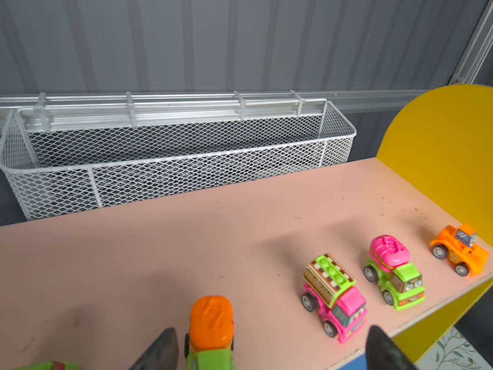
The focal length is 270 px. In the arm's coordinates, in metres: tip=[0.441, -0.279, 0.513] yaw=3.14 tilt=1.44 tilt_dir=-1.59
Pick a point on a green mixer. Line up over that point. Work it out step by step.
Green mixer: pixel (210, 354)
Spot straight below the gripper: below the picture
Offset right in the picture ≈ -0.025 m
Offset up in the picture ≈ 0.023 m
Picture right, in the arm's axes = (cos(yaw), sin(yaw)) = (cos(3.14), sin(3.14)) = (-1.000, 0.002)
Picture up, in the arm's axes = (-sin(yaw), cos(yaw)) = (-0.002, -1.000)
Move = offset right · picture right + offset up · picture up = -0.025 · (-1.000, 0.002) + 0.023 · (-0.002, -1.000) = (0.025, -0.023) m
Goal = tip + move = (0.441, -0.279) + (0.025, -0.023) = (0.466, -0.302) m
Distance to move = √(0.025² + (-0.023)²) = 0.034 m
Lined up before the move (within 0.02 m)? 0.034 ≥ 0.02, so no
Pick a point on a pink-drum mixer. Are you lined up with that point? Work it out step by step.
Pink-drum mixer: pixel (396, 273)
Spot straight below the gripper: below the picture
Offset right in the picture ≈ 0.109 m
Offset up in the picture ≈ 0.088 m
Picture right, in the arm's axes = (cos(yaw), sin(yaw)) = (cos(3.14), sin(3.14)) = (-1.000, 0.002)
Picture up, in the arm's axes = (-sin(yaw), cos(yaw)) = (-0.002, -1.000)
Move = offset right · picture right + offset up · picture up = 0.109 · (-1.000, 0.002) + 0.088 · (-0.002, -1.000) = (-0.109, -0.088) m
Goal = tip + move = (0.441, -0.279) + (-0.109, -0.088) = (0.332, -0.367) m
Distance to move = √((-0.109)² + (-0.088)²) = 0.140 m
Lined up (within 0.02 m)? 0.140 ≥ 0.02, so no
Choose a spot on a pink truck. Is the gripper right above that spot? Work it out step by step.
Pink truck: pixel (337, 299)
Spot straight below the gripper: below the picture
Offset right in the picture ≈ 0.055 m
Offset up in the picture ≈ 0.062 m
Picture right, in the arm's axes = (cos(yaw), sin(yaw)) = (cos(3.14), sin(3.14)) = (-1.000, 0.002)
Picture up, in the arm's axes = (-sin(yaw), cos(yaw)) = (-0.002, -1.000)
Move = offset right · picture right + offset up · picture up = 0.055 · (-1.000, 0.002) + 0.062 · (-0.002, -1.000) = (-0.055, -0.062) m
Goal = tip + move = (0.441, -0.279) + (-0.055, -0.062) = (0.386, -0.341) m
Distance to move = √((-0.055)² + (-0.062)²) = 0.083 m
Lined up (within 0.02 m)? 0.083 ≥ 0.02, so no
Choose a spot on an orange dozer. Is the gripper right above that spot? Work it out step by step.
Orange dozer: pixel (459, 250)
Spot straight below the gripper: below the picture
Offset right in the picture ≈ 0.189 m
Offset up in the picture ≈ 0.125 m
Picture right, in the arm's axes = (cos(yaw), sin(yaw)) = (cos(3.14), sin(3.14)) = (-1.000, 0.002)
Picture up, in the arm's axes = (-sin(yaw), cos(yaw)) = (-0.002, -1.000)
Move = offset right · picture right + offset up · picture up = 0.189 · (-1.000, 0.002) + 0.125 · (-0.002, -1.000) = (-0.189, -0.125) m
Goal = tip + move = (0.441, -0.279) + (-0.189, -0.125) = (0.252, -0.404) m
Distance to move = √((-0.189)² + (-0.125)²) = 0.227 m
Lined up (within 0.02 m)? 0.227 ≥ 0.02, so no
